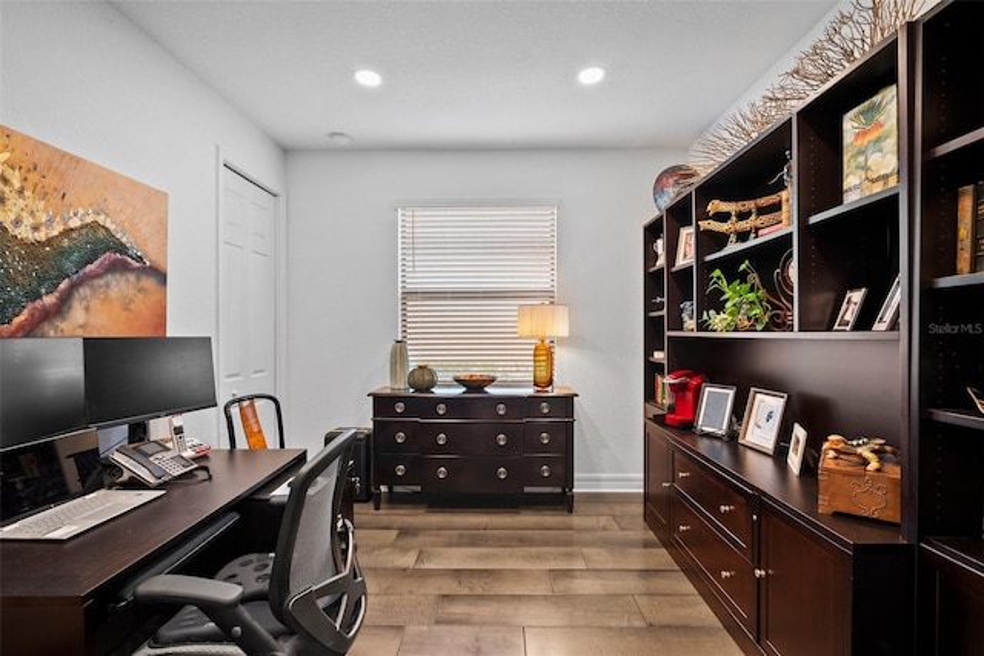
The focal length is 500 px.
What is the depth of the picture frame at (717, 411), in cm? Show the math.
Edge pixels: (718, 384), (711, 436)
Real size parallel to the image plane ≈ 27.6 cm
Size in the image = √((718 − 711)² + (436 − 384)²) = 52 px
Depth = focal length × real size ÷ size in the image = 500 × 27.6 ÷ 52 = 265.4 cm
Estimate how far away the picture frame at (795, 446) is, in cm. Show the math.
Edge pixels: (801, 425), (792, 473)
Real size parallel to the image plane ≈ 19.4 cm
Size in the image = √((801 − 792)² + (473 − 425)²) = 49 px
Depth = focal length × real size ÷ size in the image = 500 × 19.4 ÷ 49 = 198.0 cm
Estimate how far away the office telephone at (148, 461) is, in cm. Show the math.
Edge pixels: (109, 455), (198, 466)
Real size parallel to the image plane ≈ 34.9 cm
Size in the image = √((198 − 109)² + (466 − 455)²) = 90 px
Depth = focal length × real size ÷ size in the image = 500 × 34.9 ÷ 90 = 193.9 cm
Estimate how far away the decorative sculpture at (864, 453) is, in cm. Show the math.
Edge pixels: (821, 449), (897, 456)
Real size parallel to the image plane ≈ 23.3 cm
Size in the image = √((897 − 821)² + (456 − 449)²) = 76 px
Depth = focal length × real size ÷ size in the image = 500 × 23.3 ÷ 76 = 153.3 cm
